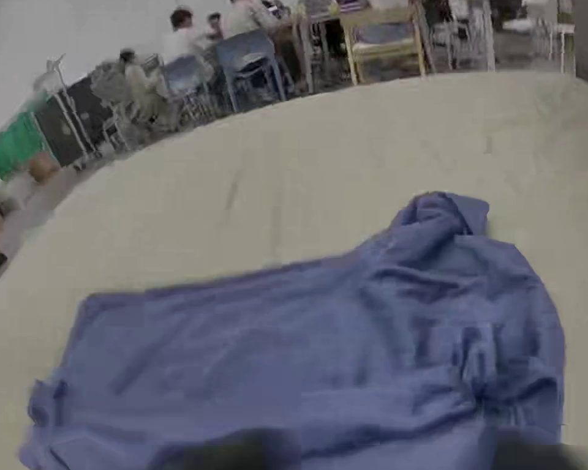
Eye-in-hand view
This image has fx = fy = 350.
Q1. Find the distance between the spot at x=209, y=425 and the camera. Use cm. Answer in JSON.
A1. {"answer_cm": 30.8}

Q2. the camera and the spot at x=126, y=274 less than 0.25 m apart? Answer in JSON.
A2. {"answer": false}

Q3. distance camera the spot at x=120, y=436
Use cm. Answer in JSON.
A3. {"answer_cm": 32.6}

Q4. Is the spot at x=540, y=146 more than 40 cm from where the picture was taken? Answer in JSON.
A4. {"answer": true}

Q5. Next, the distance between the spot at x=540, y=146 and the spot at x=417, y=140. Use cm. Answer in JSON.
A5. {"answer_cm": 24.9}

